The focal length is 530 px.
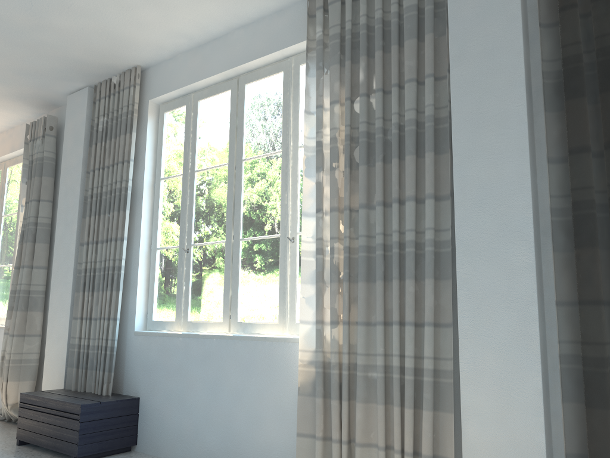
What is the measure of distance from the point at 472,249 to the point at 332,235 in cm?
85

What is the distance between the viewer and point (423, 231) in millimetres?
2857

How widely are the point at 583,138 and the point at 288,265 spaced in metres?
1.92

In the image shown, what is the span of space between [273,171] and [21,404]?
2817mm

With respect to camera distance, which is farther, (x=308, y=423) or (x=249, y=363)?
(x=249, y=363)

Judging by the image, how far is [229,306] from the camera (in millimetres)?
3860

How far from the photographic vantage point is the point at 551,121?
254 cm

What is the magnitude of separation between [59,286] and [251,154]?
2.37 meters

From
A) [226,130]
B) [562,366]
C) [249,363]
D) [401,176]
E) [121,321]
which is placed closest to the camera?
[562,366]

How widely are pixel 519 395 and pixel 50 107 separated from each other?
17.5ft

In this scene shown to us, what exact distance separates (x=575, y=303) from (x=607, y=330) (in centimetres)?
17

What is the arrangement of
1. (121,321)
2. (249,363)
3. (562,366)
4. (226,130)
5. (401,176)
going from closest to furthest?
1. (562,366)
2. (401,176)
3. (249,363)
4. (226,130)
5. (121,321)

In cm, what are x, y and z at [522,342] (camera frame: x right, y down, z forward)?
(99, 49, 240)

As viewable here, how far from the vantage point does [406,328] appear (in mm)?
2754

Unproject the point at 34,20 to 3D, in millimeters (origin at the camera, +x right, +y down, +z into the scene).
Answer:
(-2037, -1620, 3983)

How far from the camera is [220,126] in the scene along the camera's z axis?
13.7 ft

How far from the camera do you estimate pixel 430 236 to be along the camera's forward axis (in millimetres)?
2753

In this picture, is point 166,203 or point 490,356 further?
point 166,203

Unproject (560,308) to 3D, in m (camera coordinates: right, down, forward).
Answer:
(1.16, 0.33, 2.40)

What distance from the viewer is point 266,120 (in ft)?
12.8

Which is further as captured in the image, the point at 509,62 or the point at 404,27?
the point at 404,27

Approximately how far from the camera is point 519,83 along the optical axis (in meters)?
2.57

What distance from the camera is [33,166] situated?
542 cm
